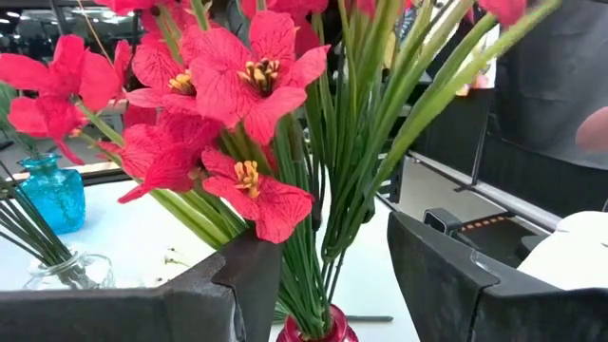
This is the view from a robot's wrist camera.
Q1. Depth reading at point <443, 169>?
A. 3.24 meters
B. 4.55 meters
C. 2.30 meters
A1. A

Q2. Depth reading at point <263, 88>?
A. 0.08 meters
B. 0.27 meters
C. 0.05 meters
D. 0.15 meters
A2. A

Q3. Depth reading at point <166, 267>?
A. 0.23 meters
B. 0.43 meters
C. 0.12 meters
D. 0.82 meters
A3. B

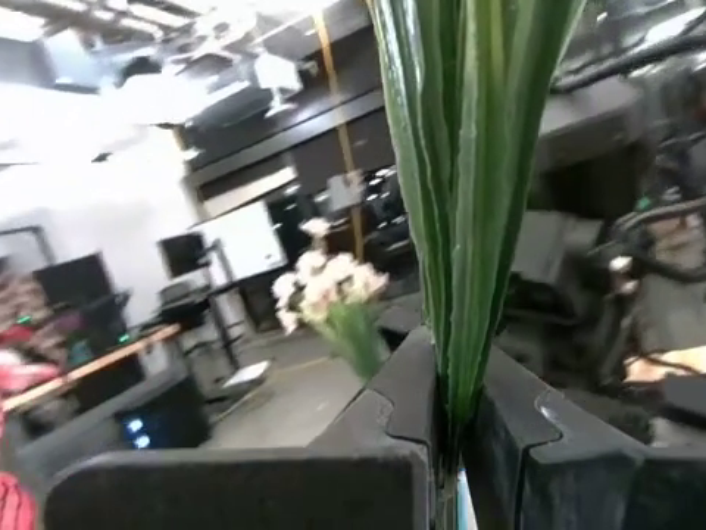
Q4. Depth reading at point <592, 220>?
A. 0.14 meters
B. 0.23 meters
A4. B

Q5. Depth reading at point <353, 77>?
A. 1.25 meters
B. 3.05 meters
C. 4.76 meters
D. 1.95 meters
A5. C

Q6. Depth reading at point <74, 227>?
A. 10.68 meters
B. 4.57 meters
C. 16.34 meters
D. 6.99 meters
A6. B

